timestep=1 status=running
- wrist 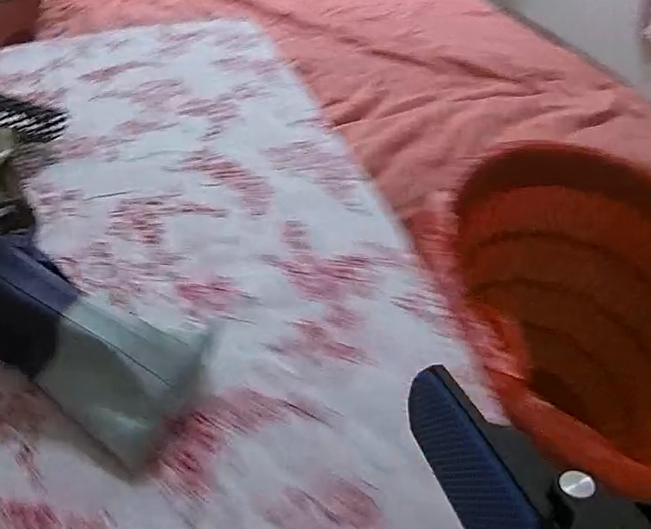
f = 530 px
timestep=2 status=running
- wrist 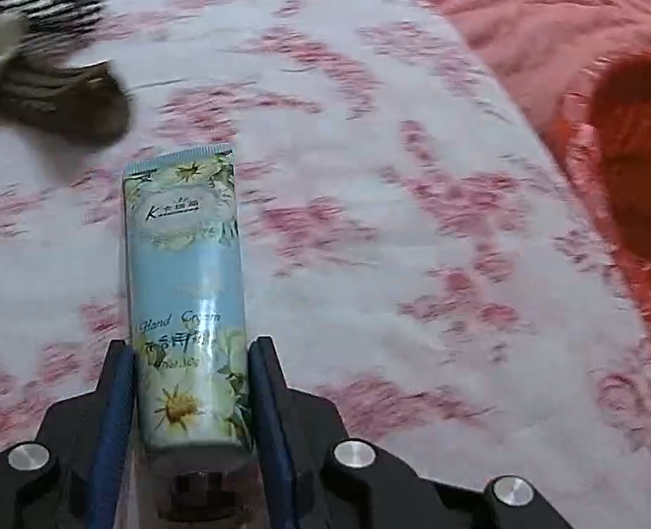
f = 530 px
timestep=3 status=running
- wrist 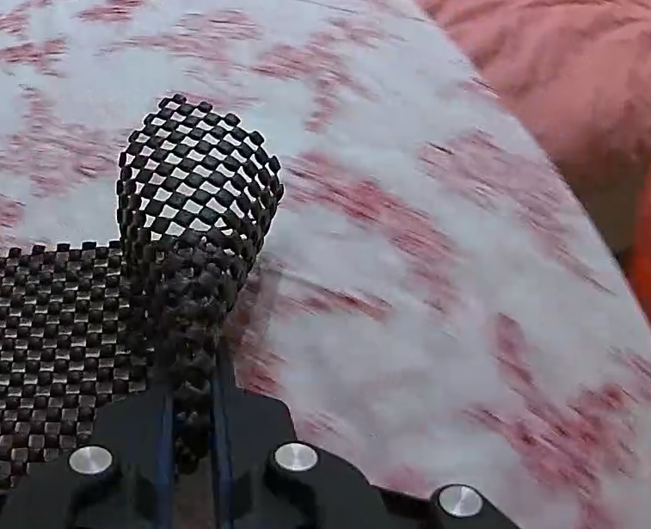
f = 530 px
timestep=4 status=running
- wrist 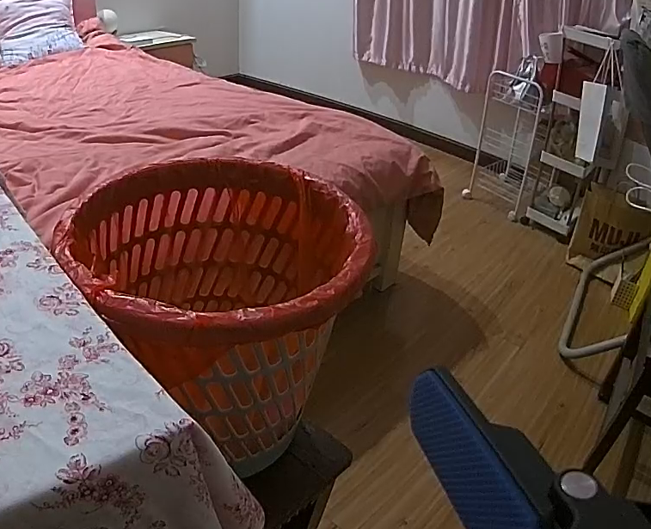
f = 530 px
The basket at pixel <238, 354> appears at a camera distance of 14.1 in.
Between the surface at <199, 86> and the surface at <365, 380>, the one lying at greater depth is the surface at <199, 86>.
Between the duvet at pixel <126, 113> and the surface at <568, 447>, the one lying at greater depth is the duvet at pixel <126, 113>.
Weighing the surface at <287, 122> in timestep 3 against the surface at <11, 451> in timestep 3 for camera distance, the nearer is the surface at <11, 451> in timestep 3.
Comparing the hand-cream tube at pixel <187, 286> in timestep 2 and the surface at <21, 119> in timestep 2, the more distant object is the surface at <21, 119> in timestep 2.
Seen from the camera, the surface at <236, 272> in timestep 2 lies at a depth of 4.7 in.
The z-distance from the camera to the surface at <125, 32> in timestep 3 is 8.5 in.
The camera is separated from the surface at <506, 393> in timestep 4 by 50.8 in.
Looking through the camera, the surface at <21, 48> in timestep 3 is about 8.2 in away.
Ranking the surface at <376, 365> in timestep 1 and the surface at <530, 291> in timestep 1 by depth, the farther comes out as the surface at <530, 291> in timestep 1.
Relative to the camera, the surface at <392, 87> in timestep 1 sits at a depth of 40.6 in.
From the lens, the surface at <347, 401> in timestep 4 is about 47.9 in away.
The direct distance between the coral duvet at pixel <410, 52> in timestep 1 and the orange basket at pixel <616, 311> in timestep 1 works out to 37.4 in.
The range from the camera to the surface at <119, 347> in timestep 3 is 5.0 in.
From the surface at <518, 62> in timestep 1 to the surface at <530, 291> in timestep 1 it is 38.2 in.
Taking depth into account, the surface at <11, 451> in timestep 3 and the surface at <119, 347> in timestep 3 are 1.5 in apart.
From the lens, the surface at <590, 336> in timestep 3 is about 5.8 in away.
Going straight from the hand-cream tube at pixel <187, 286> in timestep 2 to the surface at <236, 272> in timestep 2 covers 0.5 in.
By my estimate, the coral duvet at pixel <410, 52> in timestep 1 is 47.1 in from the camera.
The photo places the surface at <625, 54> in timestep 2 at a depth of 10.2 in.
